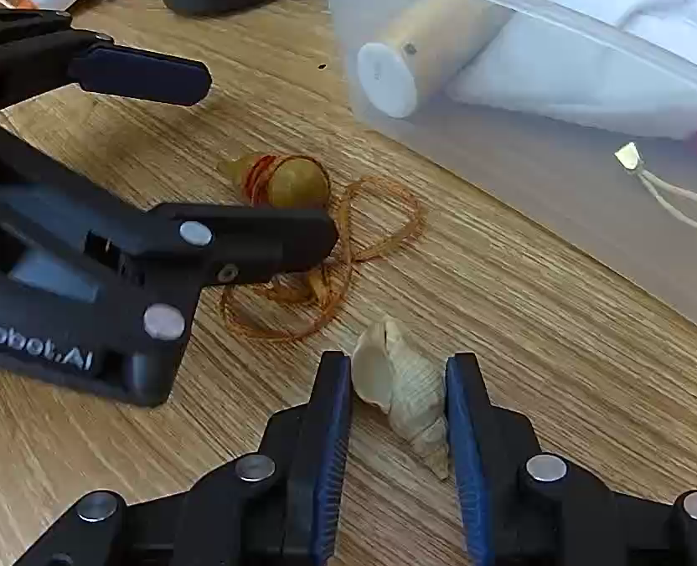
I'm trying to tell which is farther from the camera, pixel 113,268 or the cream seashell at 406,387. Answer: The cream seashell at 406,387
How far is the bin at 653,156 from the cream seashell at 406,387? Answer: ~7.7 cm
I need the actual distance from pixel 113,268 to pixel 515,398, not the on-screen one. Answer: ~9.9 cm
